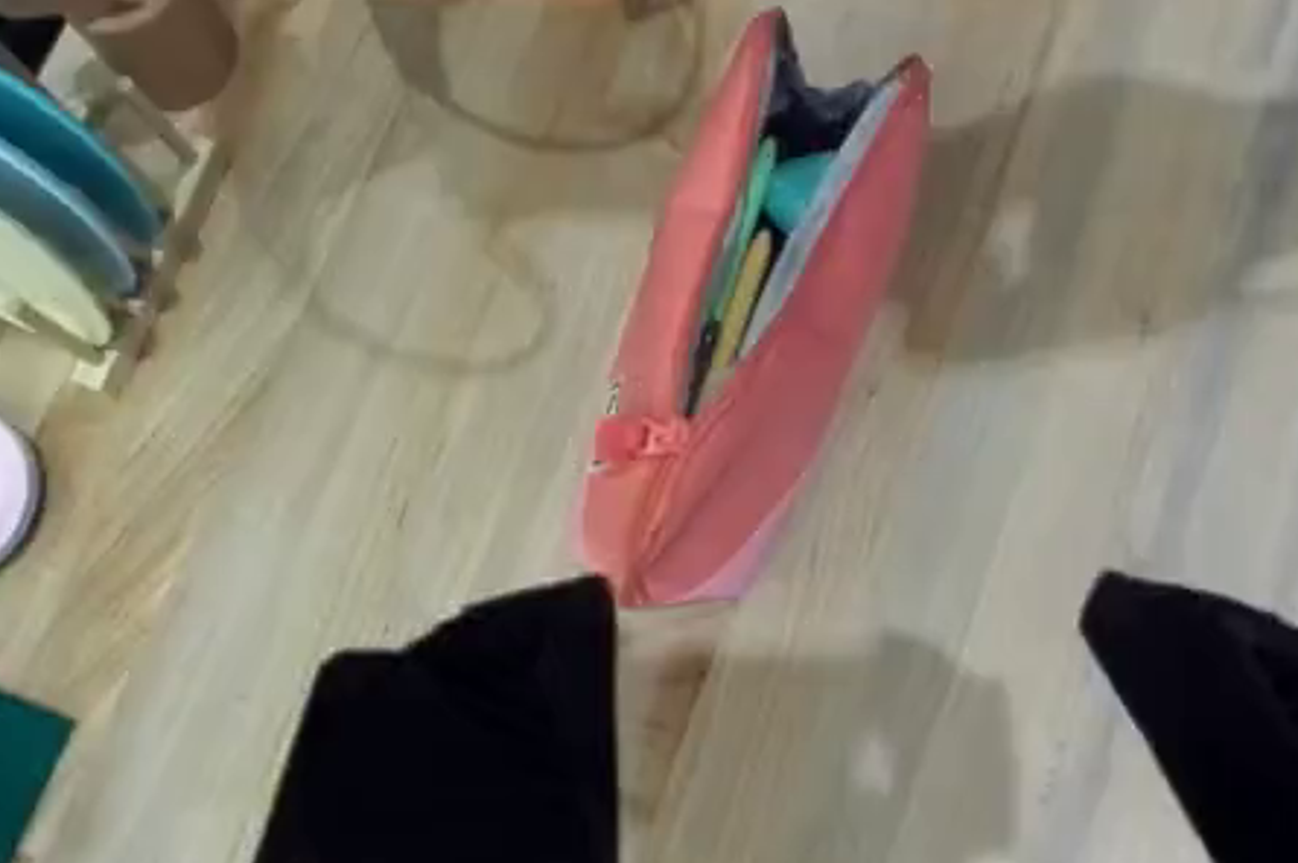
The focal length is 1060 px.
1. What's the range from the camera to the bag? Tell me briefly.
Roughly 35.9 cm.
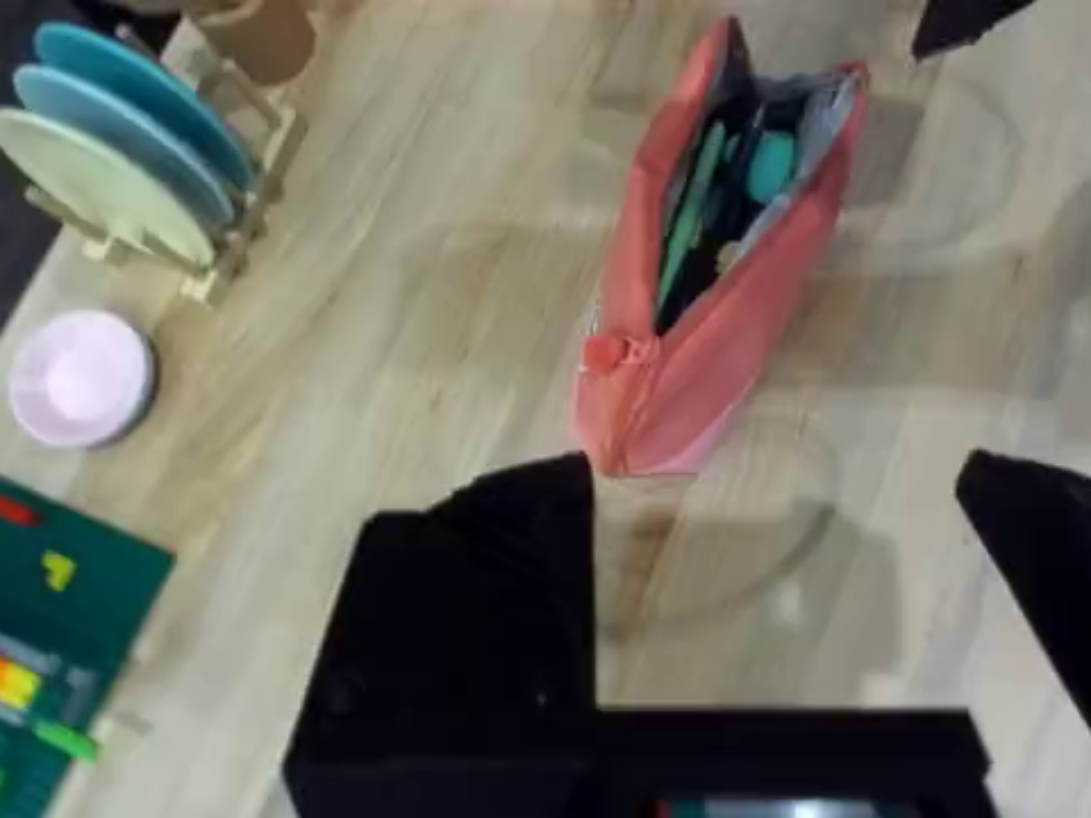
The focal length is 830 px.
2. What's the range from the camera to the pink plate? Tell me briefly.
Roughly 46.7 cm.
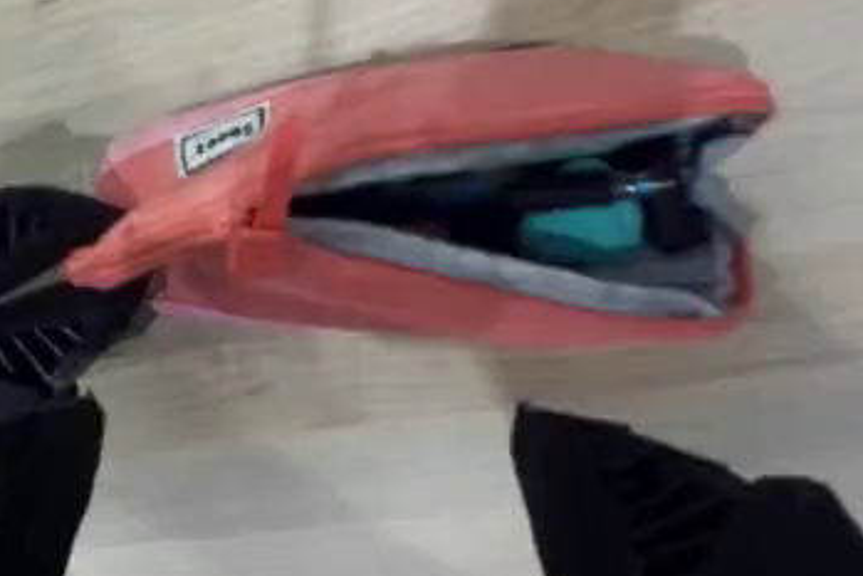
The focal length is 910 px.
3. What's the range from the camera to the bag? Tell me briefly.
Roughly 30.4 cm.
